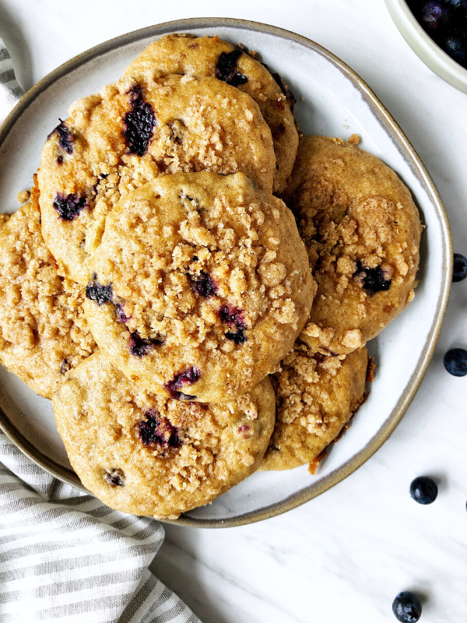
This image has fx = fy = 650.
Going straight from pixel 329,273 to the baked cookie with streusel near 142,153 covers eleven centimetres.
The distance of pixel 15,263 from pixel 110,389 is about eight centimetres.
Looking through the camera, the baked cookie with streusel near 142,153 is about thirty centimetres away.
The image puts pixel 163,162 at a depth of thirty centimetres.
